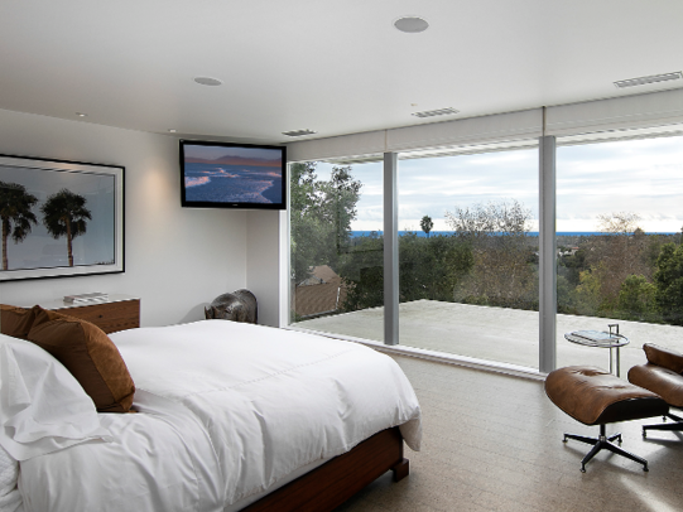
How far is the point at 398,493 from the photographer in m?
2.77

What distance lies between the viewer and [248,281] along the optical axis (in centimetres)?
750

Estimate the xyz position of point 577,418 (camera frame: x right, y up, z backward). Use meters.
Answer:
(1.38, -0.95, -2.87)

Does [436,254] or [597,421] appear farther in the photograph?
[436,254]

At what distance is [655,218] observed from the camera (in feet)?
14.1

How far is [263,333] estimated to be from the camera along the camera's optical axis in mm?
3544

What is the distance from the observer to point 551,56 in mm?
3329

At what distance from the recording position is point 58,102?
16.0 feet

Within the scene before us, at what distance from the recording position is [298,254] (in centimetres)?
716

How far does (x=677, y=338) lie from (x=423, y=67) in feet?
10.2

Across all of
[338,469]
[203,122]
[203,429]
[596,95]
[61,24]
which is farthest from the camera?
[203,122]

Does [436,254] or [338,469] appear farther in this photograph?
[436,254]

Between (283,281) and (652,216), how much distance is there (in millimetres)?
4595

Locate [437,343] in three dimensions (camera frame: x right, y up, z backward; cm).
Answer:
(111, -101, -579)

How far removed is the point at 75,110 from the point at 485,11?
4.17 metres

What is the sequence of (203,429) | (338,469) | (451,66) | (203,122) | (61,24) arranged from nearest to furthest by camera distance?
(203,429), (338,469), (61,24), (451,66), (203,122)

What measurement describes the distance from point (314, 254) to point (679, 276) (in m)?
4.28

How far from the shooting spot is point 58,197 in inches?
217

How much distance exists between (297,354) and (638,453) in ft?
7.58

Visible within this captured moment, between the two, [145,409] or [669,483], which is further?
[669,483]

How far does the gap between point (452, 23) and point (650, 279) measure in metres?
2.97

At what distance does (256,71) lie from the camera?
12.6ft

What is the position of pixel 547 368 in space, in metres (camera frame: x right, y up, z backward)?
(1.99, -1.09, -4.78)
